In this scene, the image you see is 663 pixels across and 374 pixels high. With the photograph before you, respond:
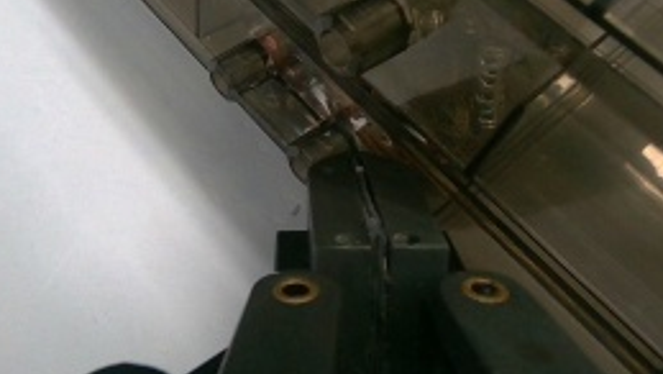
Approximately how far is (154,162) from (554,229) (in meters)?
0.084

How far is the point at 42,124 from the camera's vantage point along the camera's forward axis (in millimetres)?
124

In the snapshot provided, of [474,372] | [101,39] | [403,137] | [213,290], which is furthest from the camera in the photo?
[101,39]

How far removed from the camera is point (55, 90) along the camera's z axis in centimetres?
12.8

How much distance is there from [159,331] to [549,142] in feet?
0.256

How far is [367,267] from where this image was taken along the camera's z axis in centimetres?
7.4

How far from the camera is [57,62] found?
132mm

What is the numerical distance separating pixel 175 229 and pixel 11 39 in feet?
0.219

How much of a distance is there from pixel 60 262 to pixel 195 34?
0.063 m

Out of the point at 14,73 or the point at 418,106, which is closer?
the point at 418,106

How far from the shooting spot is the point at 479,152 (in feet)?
0.280

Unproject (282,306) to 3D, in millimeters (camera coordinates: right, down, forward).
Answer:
(-6, 14, 65)

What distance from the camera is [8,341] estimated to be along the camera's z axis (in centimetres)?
10.2

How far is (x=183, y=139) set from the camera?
0.128m

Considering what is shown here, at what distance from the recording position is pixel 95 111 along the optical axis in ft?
0.419

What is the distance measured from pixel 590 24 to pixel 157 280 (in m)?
0.089

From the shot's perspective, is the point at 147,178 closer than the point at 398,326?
No

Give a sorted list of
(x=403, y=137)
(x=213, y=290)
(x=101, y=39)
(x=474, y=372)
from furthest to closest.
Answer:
1. (x=101, y=39)
2. (x=213, y=290)
3. (x=403, y=137)
4. (x=474, y=372)

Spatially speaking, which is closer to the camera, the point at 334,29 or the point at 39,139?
the point at 334,29

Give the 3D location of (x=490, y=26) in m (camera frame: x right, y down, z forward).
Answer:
(0.021, -0.021, 0.073)

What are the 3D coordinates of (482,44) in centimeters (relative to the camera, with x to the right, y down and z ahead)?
(2.0, -1.9, 7.5)

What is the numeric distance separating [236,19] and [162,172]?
38mm

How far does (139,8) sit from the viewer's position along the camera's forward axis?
14.4 cm
